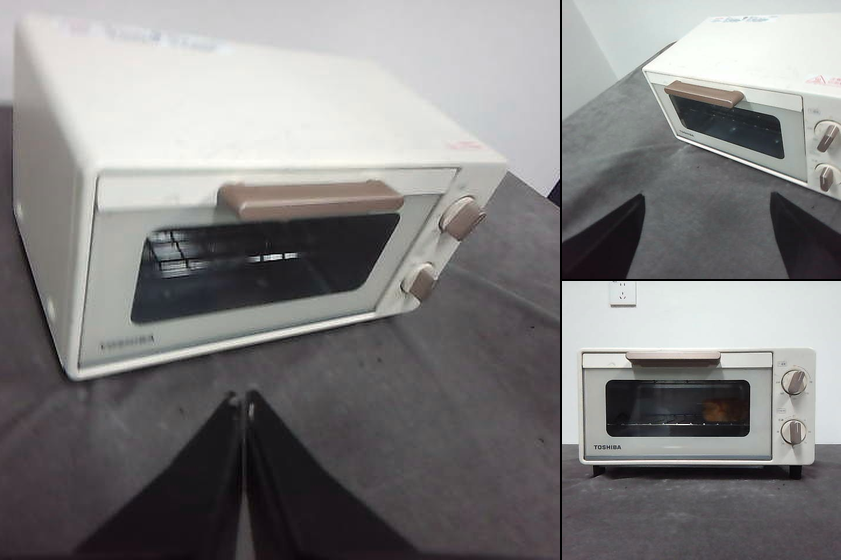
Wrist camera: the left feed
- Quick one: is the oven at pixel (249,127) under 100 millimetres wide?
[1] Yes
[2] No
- [2]
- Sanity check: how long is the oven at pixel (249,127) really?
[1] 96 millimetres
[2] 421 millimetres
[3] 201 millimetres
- [2]
